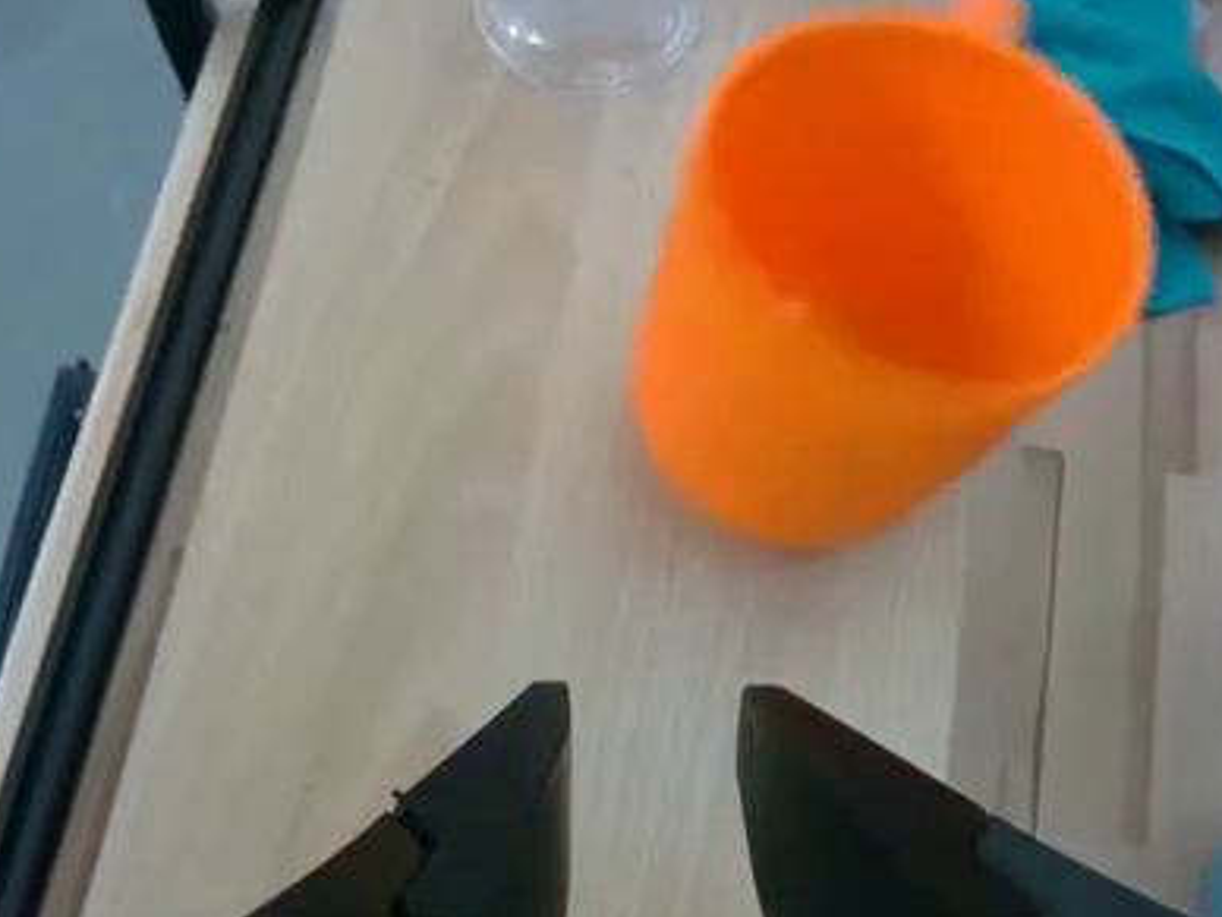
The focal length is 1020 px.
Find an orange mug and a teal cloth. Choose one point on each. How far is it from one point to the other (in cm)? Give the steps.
Orange mug: pixel (905, 269), depth ~ 23.3 cm
Teal cloth: pixel (1113, 36), depth ~ 42.3 cm
Offset across the image ~ 21.4 cm
Depth offset = 42.3 - 23.3 = 19.0 cm
Total distance = sqrt(offset across the image**2 + depth offset**2) = sqrt(21.4**2 + 19.0**2) = 28.6 cm
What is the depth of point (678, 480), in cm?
25.4
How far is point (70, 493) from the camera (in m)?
0.412
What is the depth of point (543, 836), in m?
0.077
